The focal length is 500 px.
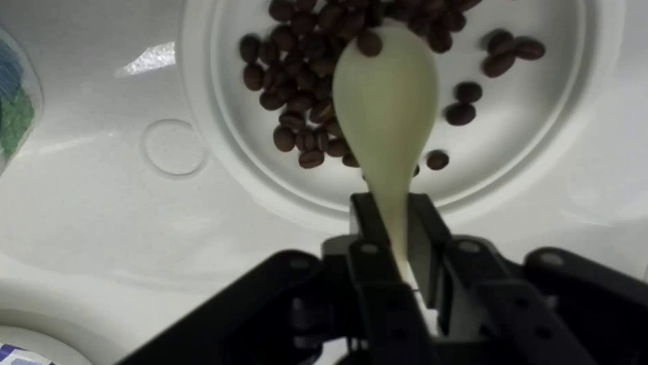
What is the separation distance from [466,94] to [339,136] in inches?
2.01

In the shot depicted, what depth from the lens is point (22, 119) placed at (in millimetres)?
180

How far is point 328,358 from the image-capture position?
0.292 m

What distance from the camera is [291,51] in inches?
7.19

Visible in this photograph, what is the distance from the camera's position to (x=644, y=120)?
200 millimetres

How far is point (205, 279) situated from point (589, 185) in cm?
18.5

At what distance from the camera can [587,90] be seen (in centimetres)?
19.1

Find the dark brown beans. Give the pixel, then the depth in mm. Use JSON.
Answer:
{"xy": [313, 43], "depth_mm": 180}

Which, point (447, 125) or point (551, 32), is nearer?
point (551, 32)

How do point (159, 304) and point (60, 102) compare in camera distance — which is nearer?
point (60, 102)

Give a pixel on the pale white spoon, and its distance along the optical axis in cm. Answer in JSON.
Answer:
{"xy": [386, 92], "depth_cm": 16.9}

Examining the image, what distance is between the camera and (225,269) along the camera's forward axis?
0.252 metres

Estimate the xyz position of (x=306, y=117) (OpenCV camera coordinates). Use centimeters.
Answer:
(-0.7, -2.6, 19.9)

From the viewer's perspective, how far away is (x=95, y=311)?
274mm

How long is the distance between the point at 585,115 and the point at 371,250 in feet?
0.395

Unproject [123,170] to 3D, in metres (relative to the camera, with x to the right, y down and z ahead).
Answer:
(-0.088, -0.005, 0.216)

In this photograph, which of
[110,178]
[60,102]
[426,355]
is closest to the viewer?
[426,355]

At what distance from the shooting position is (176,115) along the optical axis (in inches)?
7.84

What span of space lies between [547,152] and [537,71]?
3.7 centimetres
